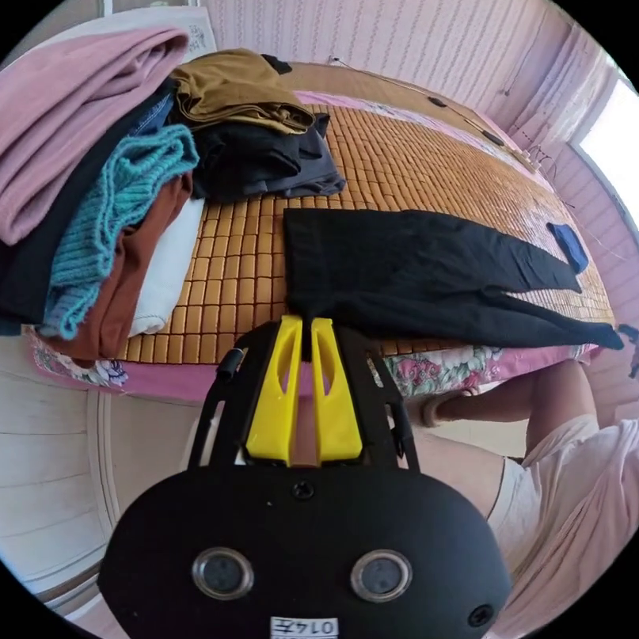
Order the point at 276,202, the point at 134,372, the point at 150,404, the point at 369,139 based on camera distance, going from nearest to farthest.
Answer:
1. the point at 134,372
2. the point at 276,202
3. the point at 369,139
4. the point at 150,404

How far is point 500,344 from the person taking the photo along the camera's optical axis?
342 millimetres

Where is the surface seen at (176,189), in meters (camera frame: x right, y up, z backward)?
(-0.184, 0.167, -0.220)

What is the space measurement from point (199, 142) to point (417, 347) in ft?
1.48

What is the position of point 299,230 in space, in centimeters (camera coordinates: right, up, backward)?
(-3.4, 15.4, -36.3)

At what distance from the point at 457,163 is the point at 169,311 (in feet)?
3.13

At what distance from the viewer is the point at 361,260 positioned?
35.4cm

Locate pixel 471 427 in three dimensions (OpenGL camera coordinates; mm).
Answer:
(763, -539, -888)

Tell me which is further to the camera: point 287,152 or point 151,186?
point 287,152

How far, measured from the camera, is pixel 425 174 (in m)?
0.52

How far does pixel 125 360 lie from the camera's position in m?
0.27

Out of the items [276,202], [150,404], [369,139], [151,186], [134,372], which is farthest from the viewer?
[150,404]

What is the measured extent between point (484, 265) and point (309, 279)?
0.39m

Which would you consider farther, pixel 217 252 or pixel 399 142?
pixel 399 142

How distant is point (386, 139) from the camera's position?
55.4 cm

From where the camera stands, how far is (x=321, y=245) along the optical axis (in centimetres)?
35.7

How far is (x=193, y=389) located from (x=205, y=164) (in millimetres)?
339

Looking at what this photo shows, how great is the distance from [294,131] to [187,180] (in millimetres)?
202

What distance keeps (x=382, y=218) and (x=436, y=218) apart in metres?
0.14

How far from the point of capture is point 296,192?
39.1 cm

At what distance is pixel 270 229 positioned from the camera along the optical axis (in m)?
0.37

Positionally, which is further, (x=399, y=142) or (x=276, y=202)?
(x=399, y=142)

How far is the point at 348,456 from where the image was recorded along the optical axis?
61mm
